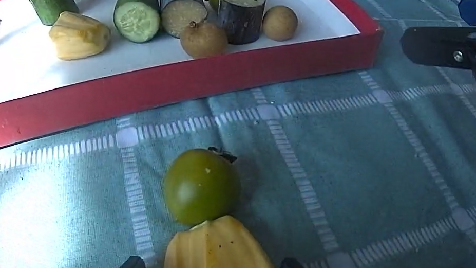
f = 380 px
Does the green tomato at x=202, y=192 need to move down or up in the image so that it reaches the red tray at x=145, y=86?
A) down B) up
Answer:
B) up
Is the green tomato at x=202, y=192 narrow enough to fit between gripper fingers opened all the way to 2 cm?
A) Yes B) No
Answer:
B) No
